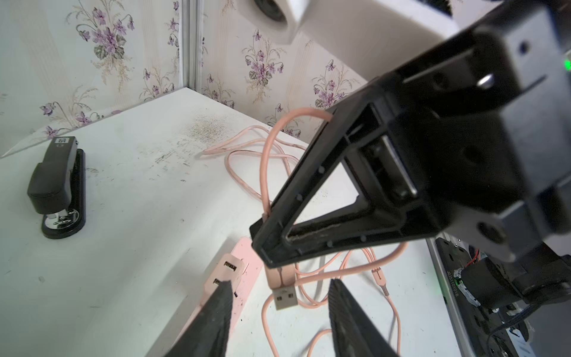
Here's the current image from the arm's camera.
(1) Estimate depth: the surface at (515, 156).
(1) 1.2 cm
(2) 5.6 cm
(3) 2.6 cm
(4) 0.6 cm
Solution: (2) 5.6 cm
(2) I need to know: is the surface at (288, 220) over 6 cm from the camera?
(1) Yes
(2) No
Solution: (1) Yes
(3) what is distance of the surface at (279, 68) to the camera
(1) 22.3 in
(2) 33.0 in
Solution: (1) 22.3 in
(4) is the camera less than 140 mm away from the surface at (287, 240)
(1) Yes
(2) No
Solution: (1) Yes
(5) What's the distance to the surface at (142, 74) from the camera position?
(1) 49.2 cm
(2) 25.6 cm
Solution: (1) 49.2 cm
